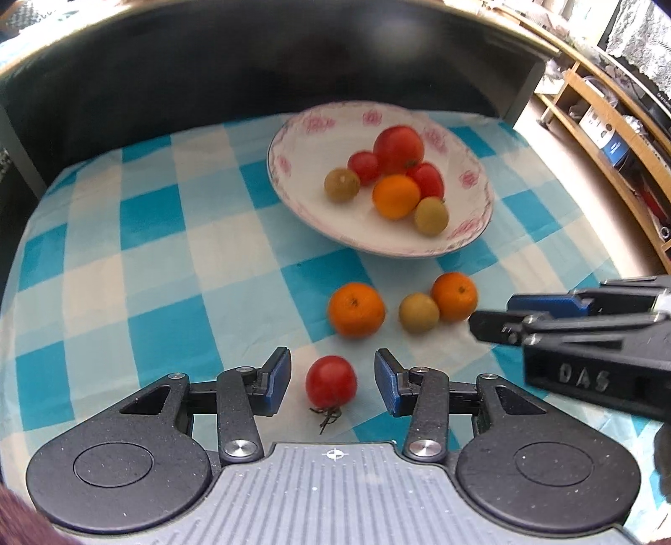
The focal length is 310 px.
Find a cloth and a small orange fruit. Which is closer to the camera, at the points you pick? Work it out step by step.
Cloth: at (162, 256), depth ≈ 19.8 cm
Small orange fruit: at (355, 311), depth ≈ 17.3 cm
Comparison: 17.3 < 19.8
Closer to the camera: small orange fruit
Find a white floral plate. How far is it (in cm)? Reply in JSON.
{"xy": [318, 141], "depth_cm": 25.6}
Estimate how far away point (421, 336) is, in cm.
19.8
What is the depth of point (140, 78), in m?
0.19
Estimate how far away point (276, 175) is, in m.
0.21
